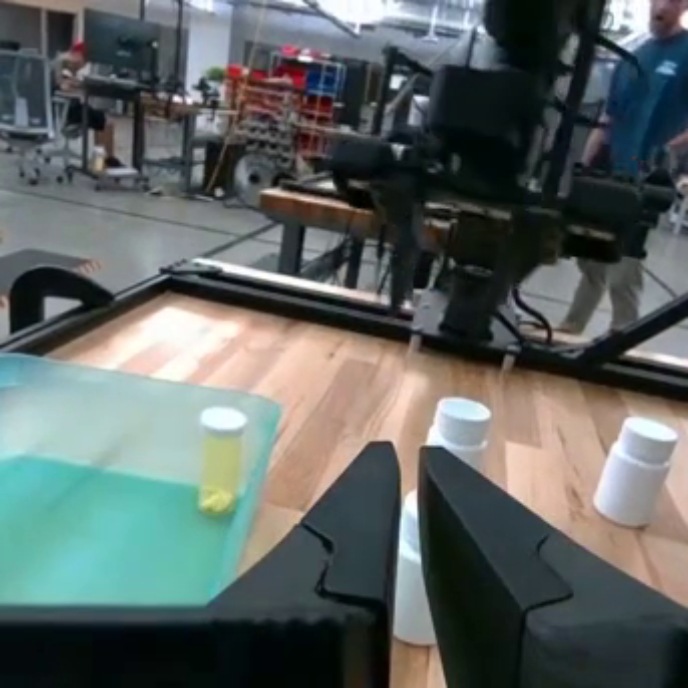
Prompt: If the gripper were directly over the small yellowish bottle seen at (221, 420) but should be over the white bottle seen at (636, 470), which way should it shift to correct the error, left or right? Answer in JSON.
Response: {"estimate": "right"}

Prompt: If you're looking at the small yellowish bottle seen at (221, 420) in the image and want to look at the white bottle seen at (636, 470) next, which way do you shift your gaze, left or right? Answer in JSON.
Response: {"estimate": "right"}

